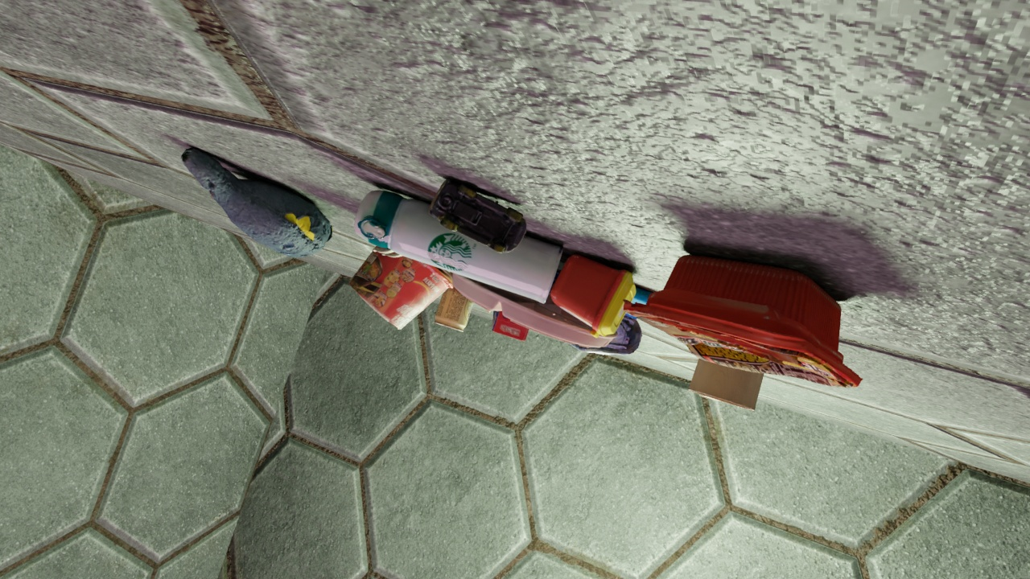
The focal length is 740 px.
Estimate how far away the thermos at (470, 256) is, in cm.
81.2
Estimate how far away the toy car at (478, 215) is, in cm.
67.5
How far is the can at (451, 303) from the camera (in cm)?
132.0
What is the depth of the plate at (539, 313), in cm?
95.3
